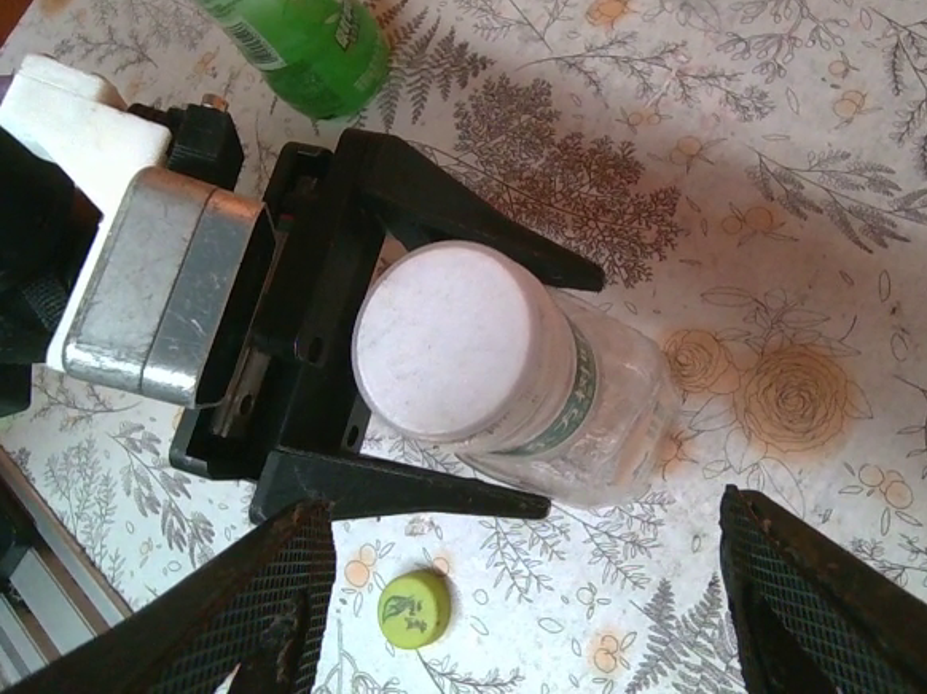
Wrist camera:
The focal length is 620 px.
1. If I crop a thin strip at a time from the right side, which of the white cap at column 459, row 341 or the green bottle at column 295, row 18 stays in the picture longer?
a: the green bottle
b: the white cap
a: the green bottle
2. If the picture were gradually cropped from its right side, which of the white cap at column 459, row 341 or the green bottle at column 295, row 18 would survive longer?
a: the green bottle
b: the white cap
a: the green bottle
3. If someone said the green bottle at column 295, row 18 is farther from the camera than the white cap at column 459, row 341, would they be wrong or right?
a: right
b: wrong
a: right
4. Stretching a string straight from the camera to each, which of the white cap at column 459, row 341 or the green bottle at column 295, row 18 needs more string?
a: the white cap
b: the green bottle
b: the green bottle
